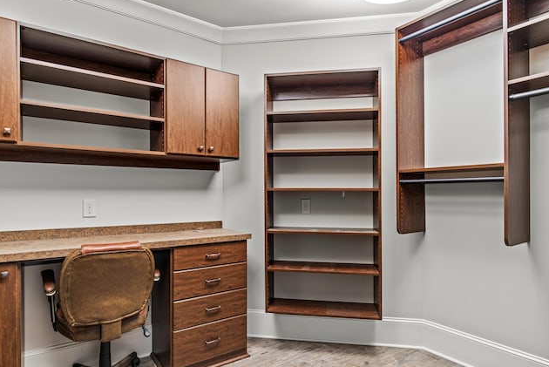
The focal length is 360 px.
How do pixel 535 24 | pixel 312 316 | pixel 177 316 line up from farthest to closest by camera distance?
pixel 312 316, pixel 177 316, pixel 535 24

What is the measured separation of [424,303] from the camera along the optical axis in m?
2.71

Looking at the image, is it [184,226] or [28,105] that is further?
[184,226]

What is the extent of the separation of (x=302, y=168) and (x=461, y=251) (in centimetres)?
130

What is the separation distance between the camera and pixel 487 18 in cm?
226

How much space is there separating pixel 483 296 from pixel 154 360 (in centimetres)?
226

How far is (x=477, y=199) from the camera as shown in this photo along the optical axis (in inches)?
92.9

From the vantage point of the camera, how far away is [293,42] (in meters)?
2.95

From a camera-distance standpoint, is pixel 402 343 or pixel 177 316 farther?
pixel 402 343

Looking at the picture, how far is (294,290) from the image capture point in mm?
2933

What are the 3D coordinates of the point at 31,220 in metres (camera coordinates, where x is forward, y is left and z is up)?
(2.20, 1.49, -0.22)

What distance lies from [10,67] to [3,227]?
3.05 feet

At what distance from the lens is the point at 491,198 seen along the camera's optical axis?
2.28 metres

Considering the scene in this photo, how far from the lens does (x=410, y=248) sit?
9.02 ft

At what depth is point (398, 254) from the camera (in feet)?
9.10

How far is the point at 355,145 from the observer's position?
2.86m

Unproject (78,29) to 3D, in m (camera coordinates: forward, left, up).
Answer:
(2.39, 1.30, 1.03)

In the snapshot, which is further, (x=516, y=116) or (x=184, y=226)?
(x=184, y=226)

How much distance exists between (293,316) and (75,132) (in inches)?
82.6

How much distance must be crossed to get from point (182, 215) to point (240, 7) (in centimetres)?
164

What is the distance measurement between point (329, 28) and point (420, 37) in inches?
27.8

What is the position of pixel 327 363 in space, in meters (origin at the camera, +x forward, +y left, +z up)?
(2.45, -0.36, -1.24)

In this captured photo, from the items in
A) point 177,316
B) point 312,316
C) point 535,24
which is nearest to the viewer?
point 535,24
